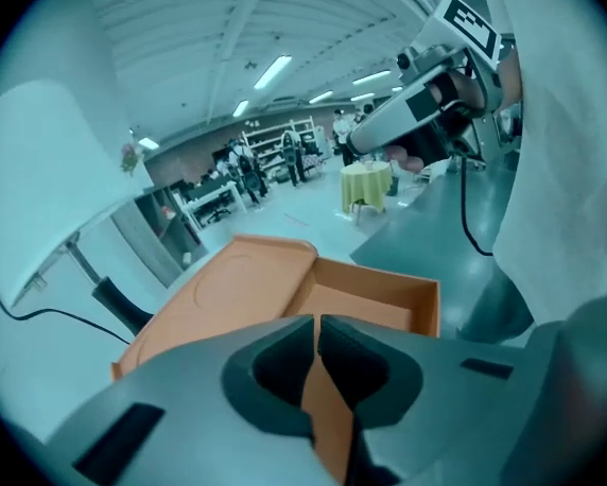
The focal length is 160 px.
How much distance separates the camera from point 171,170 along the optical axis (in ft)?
11.770

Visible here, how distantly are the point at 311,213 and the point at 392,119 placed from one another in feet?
8.338

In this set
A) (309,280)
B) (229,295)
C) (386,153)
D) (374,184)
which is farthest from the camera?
(374,184)

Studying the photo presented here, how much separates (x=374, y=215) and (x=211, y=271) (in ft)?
7.108

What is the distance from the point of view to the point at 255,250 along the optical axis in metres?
0.204

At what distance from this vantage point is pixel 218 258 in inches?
8.32

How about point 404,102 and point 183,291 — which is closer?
point 404,102

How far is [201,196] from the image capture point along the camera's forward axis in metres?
2.854

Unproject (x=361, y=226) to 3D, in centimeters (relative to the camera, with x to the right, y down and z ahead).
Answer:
(73.3, -20.7, 194.0)

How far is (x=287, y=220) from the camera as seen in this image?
266.4 cm

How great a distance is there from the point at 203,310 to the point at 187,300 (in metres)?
0.034

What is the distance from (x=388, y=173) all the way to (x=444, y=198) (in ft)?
2.827

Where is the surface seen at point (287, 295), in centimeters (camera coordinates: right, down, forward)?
(-1.5, 4.7, 14.1)

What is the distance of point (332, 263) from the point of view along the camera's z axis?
6.75 inches

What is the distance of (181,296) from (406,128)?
0.925ft

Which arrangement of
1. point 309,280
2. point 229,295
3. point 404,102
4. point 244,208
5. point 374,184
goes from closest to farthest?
point 404,102 → point 229,295 → point 309,280 → point 374,184 → point 244,208

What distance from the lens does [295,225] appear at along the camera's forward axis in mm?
2466

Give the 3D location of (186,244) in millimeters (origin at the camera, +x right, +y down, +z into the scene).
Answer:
(-954, 21, 1160)

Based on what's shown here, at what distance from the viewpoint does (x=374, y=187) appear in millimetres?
1659

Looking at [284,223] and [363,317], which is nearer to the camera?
[363,317]

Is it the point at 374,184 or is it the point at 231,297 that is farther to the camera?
the point at 374,184

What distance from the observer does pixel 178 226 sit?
1.081 metres

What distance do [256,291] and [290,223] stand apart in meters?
2.436
